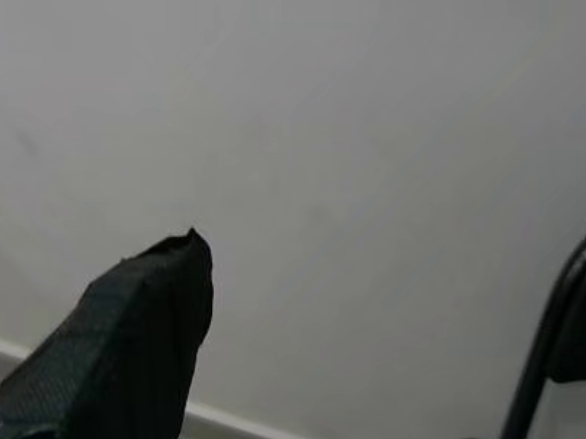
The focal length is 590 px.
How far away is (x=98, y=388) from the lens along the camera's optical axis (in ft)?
0.221

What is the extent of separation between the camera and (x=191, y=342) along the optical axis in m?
0.095

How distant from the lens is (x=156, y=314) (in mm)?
81

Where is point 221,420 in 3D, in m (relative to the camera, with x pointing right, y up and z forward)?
(-0.102, -0.294, 0.893)

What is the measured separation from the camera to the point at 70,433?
63mm

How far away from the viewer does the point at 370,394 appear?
78.5 centimetres

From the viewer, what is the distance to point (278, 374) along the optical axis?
0.803 metres

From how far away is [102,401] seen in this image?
0.222ft

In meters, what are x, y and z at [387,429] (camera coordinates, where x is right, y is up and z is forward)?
(0.132, -0.291, 0.824)

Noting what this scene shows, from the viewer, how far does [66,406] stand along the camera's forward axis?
0.064 m

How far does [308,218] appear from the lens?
0.621m
